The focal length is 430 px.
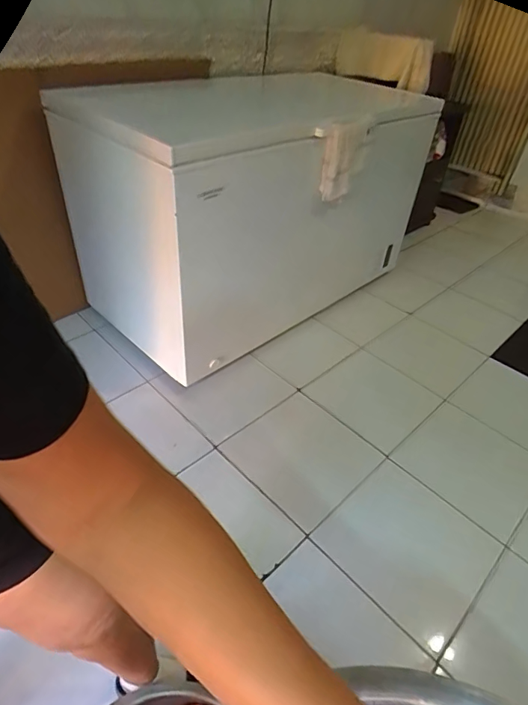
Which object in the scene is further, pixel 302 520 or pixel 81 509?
pixel 302 520

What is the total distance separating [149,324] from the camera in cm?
146.2

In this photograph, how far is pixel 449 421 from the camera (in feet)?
5.06

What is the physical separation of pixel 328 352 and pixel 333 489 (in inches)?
23.81

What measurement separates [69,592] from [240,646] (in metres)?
0.34

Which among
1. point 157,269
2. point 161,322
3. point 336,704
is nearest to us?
point 336,704

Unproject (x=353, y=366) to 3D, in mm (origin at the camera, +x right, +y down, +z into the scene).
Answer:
(357, 55, 1721)

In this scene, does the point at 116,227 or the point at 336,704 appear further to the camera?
the point at 116,227

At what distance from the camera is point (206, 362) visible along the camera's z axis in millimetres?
1478

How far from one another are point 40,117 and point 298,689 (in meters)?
1.62

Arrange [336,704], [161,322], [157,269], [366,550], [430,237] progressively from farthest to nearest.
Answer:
[430,237], [161,322], [157,269], [366,550], [336,704]

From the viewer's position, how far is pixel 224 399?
1.47 metres

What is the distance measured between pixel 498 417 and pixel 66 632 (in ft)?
5.29

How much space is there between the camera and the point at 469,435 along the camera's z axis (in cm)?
150.9

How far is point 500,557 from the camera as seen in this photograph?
1.13 m

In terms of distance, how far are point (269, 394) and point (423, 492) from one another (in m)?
0.58

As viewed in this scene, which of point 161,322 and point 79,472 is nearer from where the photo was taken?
point 79,472

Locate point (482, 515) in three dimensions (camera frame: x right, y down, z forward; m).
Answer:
(0.713, 0.532, 1.412)

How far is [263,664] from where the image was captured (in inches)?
10.53

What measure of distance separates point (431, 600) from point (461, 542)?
19.1 centimetres

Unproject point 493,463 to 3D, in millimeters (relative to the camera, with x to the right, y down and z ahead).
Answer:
(776, 376, 1461)

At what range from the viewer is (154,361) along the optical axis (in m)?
1.52

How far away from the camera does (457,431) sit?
1.53 meters
